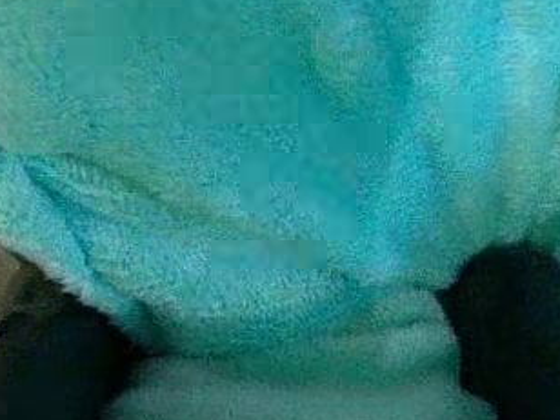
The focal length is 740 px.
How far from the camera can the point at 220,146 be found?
0.072 metres

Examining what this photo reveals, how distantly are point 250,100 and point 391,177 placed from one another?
0.057 ft

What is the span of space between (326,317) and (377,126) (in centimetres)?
2.1

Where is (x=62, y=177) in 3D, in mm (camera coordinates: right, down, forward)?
(-21, -3, 73)

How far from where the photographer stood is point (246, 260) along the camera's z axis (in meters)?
0.077

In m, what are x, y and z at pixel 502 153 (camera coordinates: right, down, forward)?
(0.024, -0.006, 0.082)

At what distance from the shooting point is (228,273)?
3.02 inches

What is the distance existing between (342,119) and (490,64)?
19 millimetres

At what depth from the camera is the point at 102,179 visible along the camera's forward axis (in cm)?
7.2

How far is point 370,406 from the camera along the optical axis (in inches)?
3.00

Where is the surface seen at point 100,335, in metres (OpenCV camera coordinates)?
(-0.019, 0.013, 0.078)

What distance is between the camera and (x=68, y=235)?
0.247 feet

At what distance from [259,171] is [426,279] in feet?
0.082

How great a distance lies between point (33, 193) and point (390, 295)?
0.040 meters

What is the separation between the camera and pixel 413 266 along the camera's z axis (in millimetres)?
84

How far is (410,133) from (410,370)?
2.5cm

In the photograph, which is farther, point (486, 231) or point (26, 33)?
point (486, 231)

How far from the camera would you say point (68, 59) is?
66 mm

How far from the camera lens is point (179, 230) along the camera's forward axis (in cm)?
7.5
